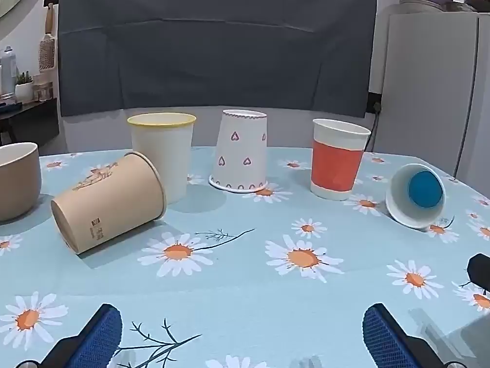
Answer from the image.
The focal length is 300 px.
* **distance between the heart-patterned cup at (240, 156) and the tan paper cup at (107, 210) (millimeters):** 174
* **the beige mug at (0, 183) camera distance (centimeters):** 22.9
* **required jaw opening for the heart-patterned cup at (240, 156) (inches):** 2.4
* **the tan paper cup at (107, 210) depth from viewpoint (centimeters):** 22.1
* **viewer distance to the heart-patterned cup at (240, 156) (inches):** 13.5
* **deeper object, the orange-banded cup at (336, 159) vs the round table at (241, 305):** orange-banded cup
